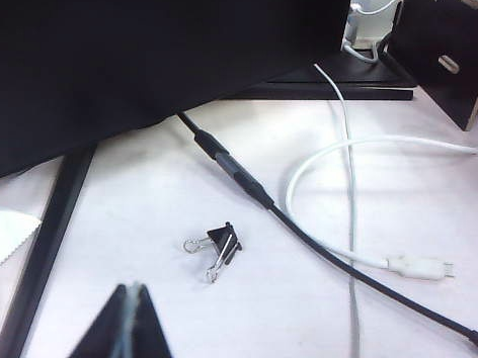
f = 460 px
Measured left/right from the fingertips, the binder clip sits 1.5 inches right.
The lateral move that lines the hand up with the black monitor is 1.0 inches left.
